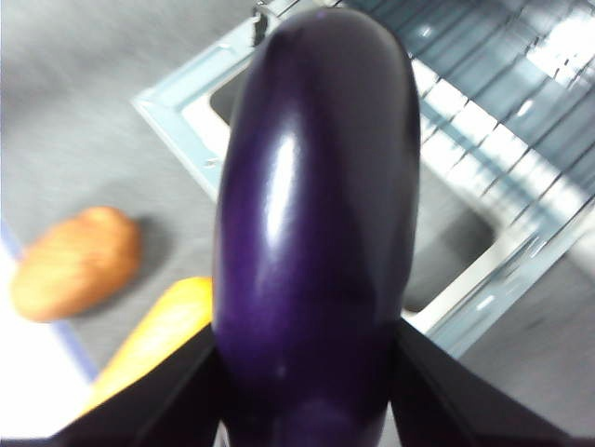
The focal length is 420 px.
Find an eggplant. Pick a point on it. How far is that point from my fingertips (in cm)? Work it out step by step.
Where the fingertips would meet: pixel (308, 323), depth ≈ 12.3 cm
Eggplant: pixel (317, 223), depth ≈ 7.7 cm
Ahead = object depth - fingertip depth = 7.7 - 12.3 = -4.6 cm
Right of the fingertips ≈ 0.1 cm
Down from the fingertips ≈ -2.9 cm
Straight-line distance = √(ahead² + right² + down²) = √((-4.6)² + 0.1² + (-2.9)²) = 5.4 cm
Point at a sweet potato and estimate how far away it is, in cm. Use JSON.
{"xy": [80, 263], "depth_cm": 27.9}
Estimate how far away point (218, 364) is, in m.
0.10
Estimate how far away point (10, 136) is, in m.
0.38
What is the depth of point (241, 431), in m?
0.09
